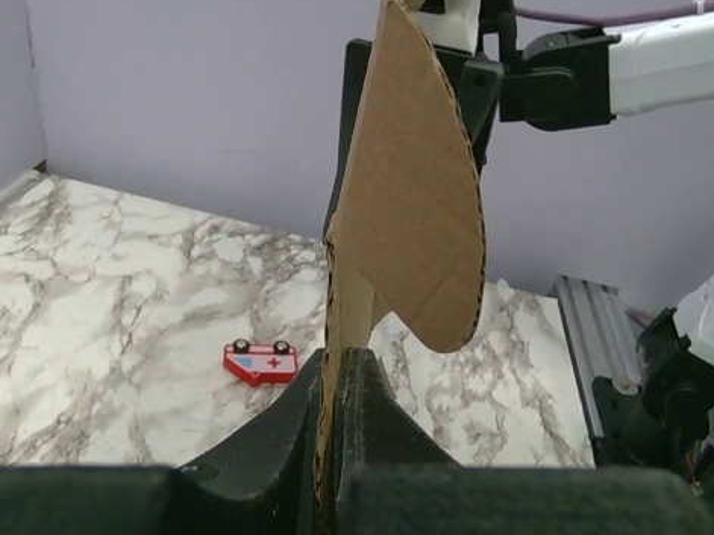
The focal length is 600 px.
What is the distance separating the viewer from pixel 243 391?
556mm

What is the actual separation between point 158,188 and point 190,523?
872 mm

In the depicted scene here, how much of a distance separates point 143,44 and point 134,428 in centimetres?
48.9

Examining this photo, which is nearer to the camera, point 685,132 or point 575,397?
point 575,397

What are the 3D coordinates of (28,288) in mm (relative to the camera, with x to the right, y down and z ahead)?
(-338, 22, 613)

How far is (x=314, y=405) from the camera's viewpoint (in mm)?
104

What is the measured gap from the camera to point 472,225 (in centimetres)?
10.9

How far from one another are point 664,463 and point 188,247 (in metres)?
0.57

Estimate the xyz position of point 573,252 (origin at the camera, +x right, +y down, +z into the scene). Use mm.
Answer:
(301, -21, 820)

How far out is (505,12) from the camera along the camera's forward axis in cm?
39.9

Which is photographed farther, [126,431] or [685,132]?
[685,132]

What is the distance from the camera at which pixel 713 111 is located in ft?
2.27

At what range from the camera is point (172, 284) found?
2.189 feet

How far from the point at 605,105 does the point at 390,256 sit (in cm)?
34.3

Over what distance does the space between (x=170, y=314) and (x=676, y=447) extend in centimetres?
51.4

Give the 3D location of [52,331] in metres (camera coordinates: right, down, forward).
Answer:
(-0.293, 0.061, 0.571)

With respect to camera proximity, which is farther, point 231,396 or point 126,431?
point 231,396

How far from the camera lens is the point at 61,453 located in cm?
46.4

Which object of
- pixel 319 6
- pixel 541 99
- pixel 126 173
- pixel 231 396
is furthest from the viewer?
pixel 126 173

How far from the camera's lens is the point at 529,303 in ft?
2.56

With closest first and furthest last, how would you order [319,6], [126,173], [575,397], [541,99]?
[541,99] → [575,397] → [319,6] → [126,173]

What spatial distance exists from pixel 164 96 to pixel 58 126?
16.9cm

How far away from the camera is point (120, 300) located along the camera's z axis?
24.64 inches
